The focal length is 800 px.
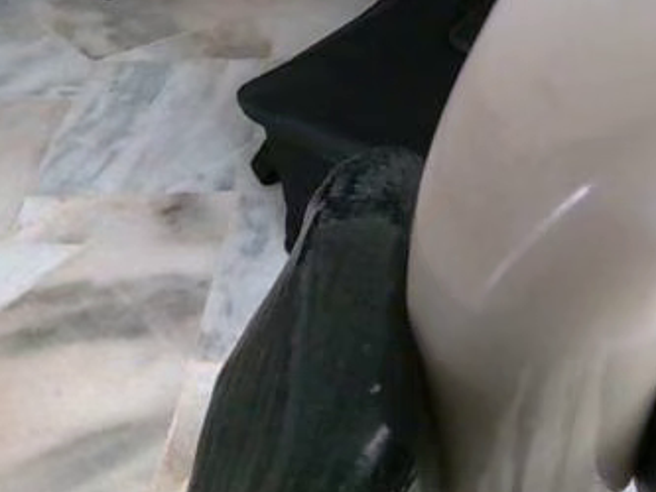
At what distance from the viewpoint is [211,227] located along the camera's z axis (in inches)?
42.87

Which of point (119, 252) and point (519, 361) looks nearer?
point (519, 361)

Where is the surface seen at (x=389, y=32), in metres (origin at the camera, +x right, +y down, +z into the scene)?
(0.075, -0.260, 0.953)

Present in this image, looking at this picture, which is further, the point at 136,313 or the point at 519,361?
the point at 136,313

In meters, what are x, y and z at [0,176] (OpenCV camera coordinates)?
(-0.463, -0.103, 1.196)

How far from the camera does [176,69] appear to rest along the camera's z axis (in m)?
1.34

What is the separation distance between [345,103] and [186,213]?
0.34 metres

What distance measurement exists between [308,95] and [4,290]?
47.2 centimetres

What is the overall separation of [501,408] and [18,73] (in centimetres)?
143.8

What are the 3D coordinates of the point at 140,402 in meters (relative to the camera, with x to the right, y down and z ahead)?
(-0.204, 0.172, 0.927)

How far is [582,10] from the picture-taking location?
0.07 meters

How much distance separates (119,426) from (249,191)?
36.4 cm

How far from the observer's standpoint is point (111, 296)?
3.372ft

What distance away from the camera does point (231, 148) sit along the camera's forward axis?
1193mm

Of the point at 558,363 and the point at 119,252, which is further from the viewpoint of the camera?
the point at 119,252

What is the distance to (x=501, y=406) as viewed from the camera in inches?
2.44

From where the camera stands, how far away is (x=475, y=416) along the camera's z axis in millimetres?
64

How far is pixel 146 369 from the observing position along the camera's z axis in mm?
954

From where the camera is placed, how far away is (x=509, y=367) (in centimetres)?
6.0

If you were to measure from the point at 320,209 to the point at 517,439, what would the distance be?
28 millimetres
